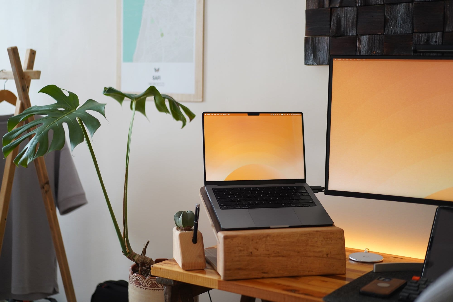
the terracotta plant pot @ (144, 287) vs the surface at (317, 228) farther:
the terracotta plant pot @ (144, 287)
measured depth of the wooden block stand @ (277, 250):
1.64 m
the laptop @ (258, 171) distance to camera:
1.88 m
front-most of the surface at (167, 172), the smartphone @ (382, 287):
the smartphone @ (382, 287)
the grey desk mat depth (from camera):
1.62 m
the surface at (292, 236) distance from viewpoint:
1.65 m
